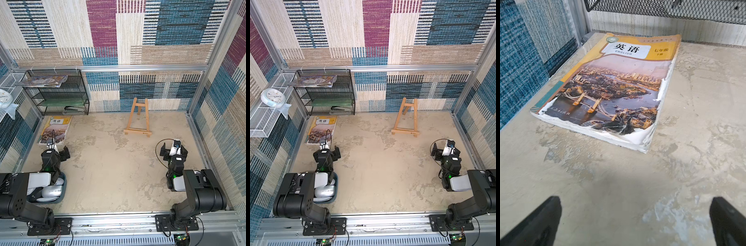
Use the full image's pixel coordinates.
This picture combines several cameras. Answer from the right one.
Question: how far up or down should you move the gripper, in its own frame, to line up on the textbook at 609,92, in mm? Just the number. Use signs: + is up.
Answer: +6

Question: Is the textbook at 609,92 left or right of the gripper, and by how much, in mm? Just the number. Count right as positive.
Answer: -43

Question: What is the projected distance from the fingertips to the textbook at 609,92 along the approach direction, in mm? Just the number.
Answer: 170

